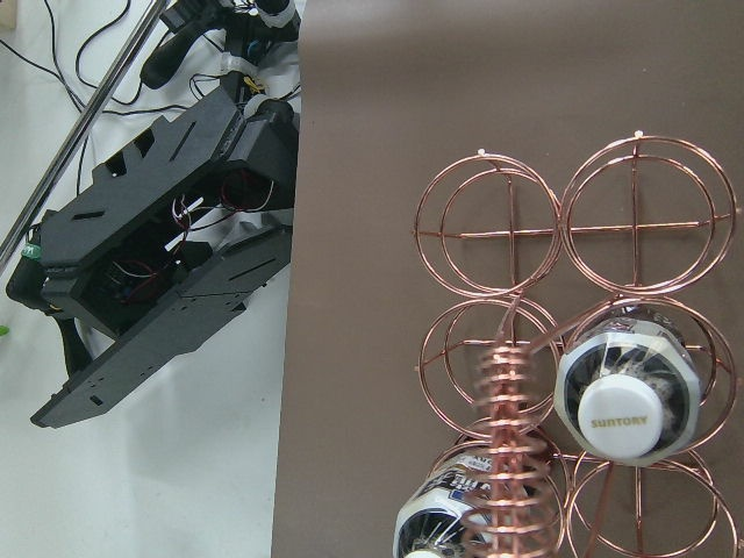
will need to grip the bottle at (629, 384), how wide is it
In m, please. 0.060 m
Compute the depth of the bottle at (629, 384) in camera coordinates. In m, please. 0.209 m
